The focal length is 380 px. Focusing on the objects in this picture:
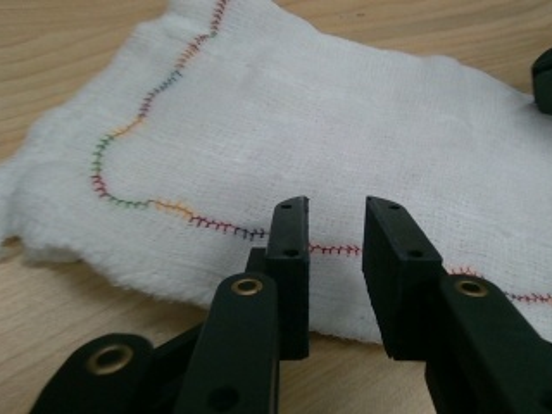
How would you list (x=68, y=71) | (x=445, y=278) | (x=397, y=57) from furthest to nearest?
(x=397, y=57)
(x=68, y=71)
(x=445, y=278)

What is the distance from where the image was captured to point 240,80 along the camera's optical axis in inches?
6.17

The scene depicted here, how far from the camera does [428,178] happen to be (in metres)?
0.146

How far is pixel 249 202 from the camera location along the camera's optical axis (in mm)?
120

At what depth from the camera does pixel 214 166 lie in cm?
13.3

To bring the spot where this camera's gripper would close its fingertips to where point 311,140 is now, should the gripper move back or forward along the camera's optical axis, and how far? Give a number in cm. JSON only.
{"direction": "forward", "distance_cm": 3.4}

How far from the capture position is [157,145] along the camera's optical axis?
0.136m

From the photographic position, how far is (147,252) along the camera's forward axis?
116mm

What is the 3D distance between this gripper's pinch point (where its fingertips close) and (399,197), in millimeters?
35

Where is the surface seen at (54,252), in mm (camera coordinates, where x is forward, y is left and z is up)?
(112, 64, -13)

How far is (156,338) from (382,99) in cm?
13.1

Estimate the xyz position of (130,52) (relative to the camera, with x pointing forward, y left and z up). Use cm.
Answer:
(15.9, 6.0, 6.4)

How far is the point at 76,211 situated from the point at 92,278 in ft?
0.069

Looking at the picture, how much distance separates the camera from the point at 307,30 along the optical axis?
0.581ft

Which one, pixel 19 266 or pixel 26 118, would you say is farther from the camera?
pixel 26 118

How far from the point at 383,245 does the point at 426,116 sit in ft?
0.351

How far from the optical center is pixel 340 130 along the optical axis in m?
0.153

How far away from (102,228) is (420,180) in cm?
11.4

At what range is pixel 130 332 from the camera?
0.360 feet

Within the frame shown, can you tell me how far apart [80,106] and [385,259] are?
124 millimetres

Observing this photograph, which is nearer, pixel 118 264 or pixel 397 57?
pixel 118 264

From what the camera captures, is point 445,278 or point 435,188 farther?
point 435,188

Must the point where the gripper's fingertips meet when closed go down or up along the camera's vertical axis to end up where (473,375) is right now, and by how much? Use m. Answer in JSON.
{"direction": "down", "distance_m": 0.017}

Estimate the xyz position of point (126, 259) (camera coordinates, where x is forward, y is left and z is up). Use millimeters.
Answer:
(113, 44, -16)

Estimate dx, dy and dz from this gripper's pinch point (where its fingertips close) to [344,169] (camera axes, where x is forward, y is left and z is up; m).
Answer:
(0.029, -0.009, 0.022)

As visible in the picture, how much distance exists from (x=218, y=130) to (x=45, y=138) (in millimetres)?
58

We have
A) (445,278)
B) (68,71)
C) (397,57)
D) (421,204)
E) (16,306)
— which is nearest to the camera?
(445,278)
